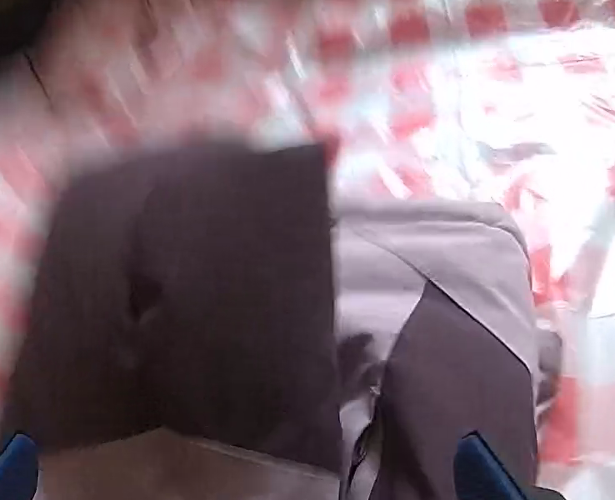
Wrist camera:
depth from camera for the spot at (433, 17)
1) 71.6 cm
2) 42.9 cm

1

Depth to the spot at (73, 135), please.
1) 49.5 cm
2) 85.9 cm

2

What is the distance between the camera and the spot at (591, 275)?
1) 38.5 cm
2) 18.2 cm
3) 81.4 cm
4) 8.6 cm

1

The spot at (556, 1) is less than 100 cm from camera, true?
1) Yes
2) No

1

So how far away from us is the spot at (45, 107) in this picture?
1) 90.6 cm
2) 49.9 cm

1

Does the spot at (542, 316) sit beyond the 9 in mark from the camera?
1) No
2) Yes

2

